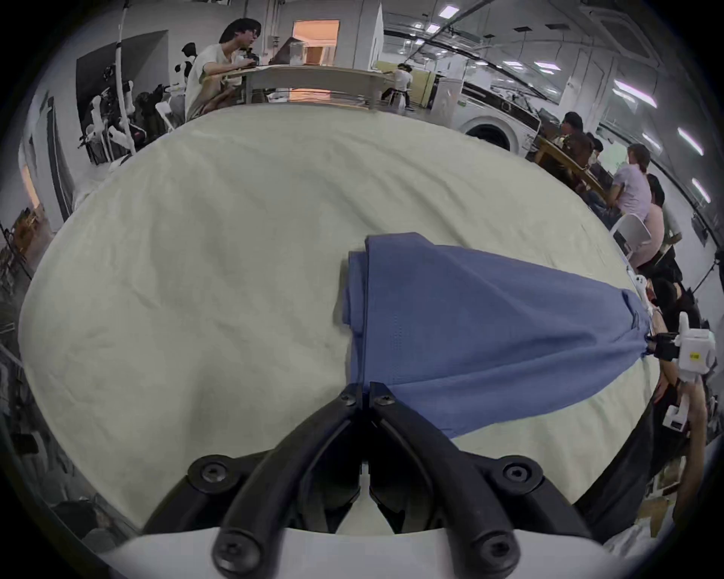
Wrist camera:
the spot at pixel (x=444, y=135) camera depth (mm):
539
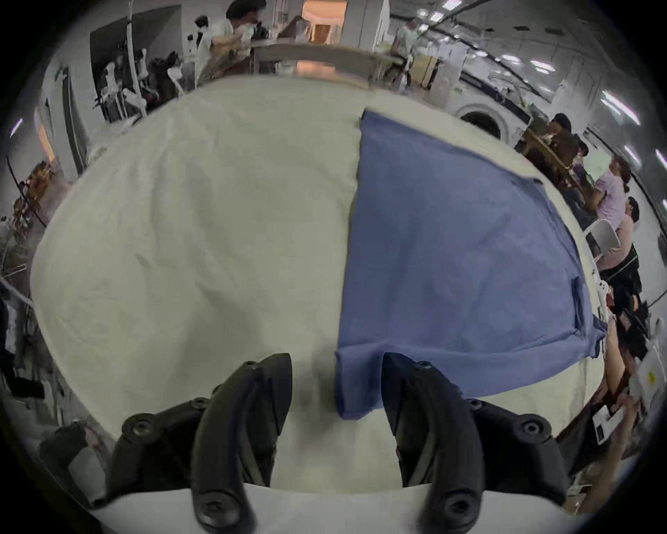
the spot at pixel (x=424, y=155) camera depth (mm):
261
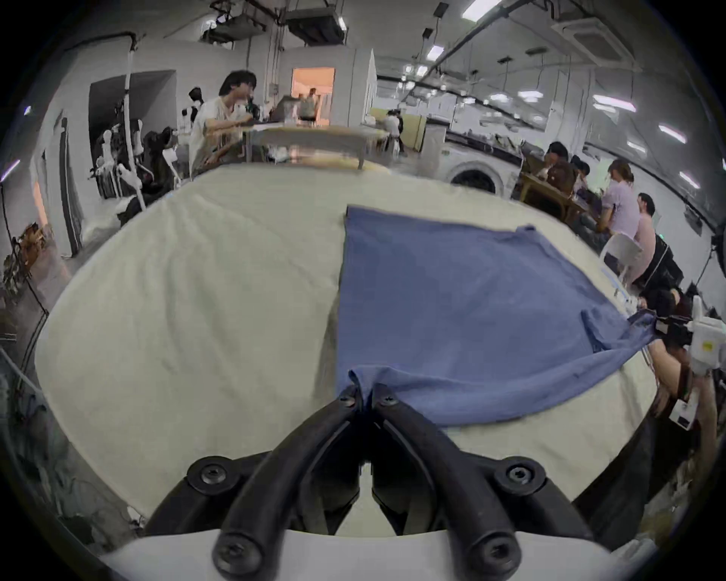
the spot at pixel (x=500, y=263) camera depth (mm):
340
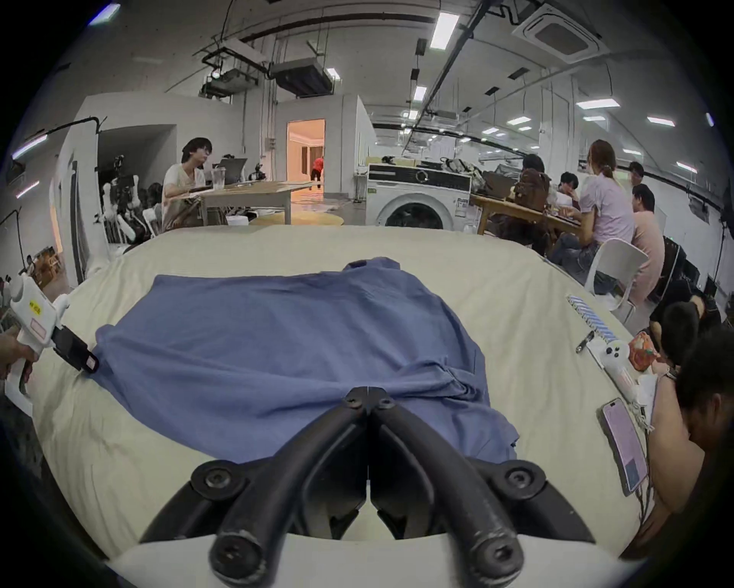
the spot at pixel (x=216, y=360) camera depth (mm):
232
